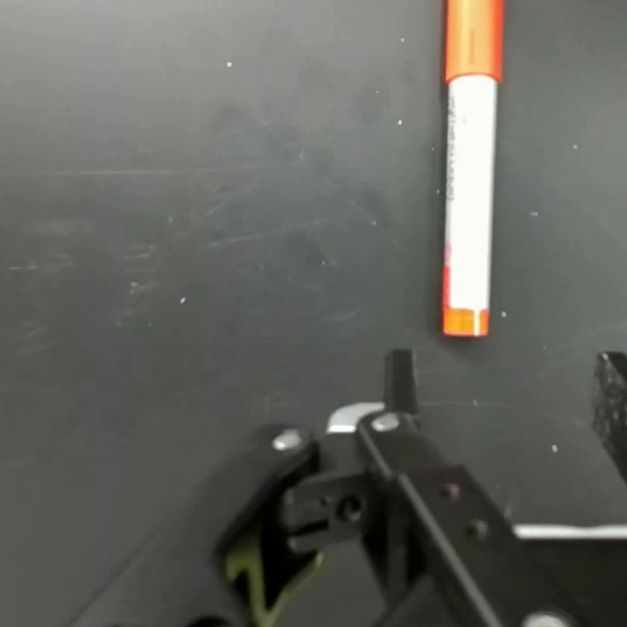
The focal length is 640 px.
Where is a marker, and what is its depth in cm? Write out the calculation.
Pixel: (473, 121)
Edges: (446, 167), (493, 168)
Apparent span = sqrt((493 - 446)^2 + (168 - 167)^2) = 47 px
Real span ≈ 1.7 cm
Depth = focal length * real span / apparent span = 640 * 1.7 / 47 = 23.1 cm
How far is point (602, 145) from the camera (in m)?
0.241
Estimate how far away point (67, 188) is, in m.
0.235
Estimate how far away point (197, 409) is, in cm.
24.2
